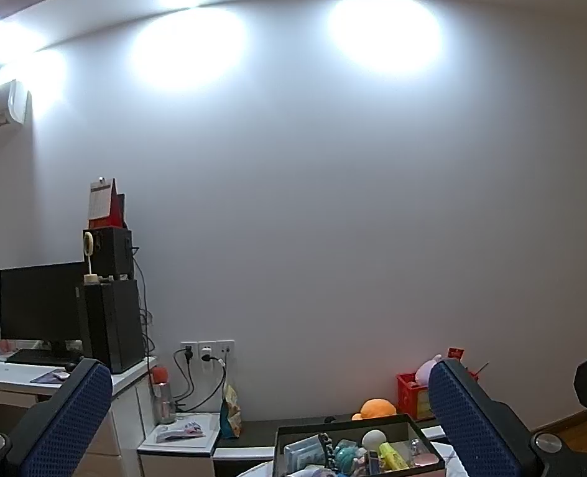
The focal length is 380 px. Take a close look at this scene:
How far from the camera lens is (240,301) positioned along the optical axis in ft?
5.43

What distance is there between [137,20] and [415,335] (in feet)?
7.31

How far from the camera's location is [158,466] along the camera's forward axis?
1.21m

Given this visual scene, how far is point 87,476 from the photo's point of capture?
1.05 metres

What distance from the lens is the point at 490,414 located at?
0.279 feet

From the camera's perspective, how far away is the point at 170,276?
1662 millimetres

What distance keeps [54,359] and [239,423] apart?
871mm

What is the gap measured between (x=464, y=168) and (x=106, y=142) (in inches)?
70.20

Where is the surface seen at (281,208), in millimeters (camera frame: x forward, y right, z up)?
(1700, -53, 135)

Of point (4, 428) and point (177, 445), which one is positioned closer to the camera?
point (177, 445)

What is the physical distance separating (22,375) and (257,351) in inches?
40.87

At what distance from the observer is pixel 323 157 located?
5.668ft

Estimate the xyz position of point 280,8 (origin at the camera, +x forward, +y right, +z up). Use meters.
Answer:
(1.813, -0.053, 1.249)

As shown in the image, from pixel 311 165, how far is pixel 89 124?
3.828 feet

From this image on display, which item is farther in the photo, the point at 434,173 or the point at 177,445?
the point at 434,173

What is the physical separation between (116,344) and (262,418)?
738 mm

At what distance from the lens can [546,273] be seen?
66.83 inches

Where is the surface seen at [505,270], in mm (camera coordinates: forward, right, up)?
(1695, 1056, -149)

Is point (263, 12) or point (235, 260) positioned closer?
point (235, 260)

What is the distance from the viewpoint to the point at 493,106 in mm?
1778

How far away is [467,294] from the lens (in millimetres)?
1680
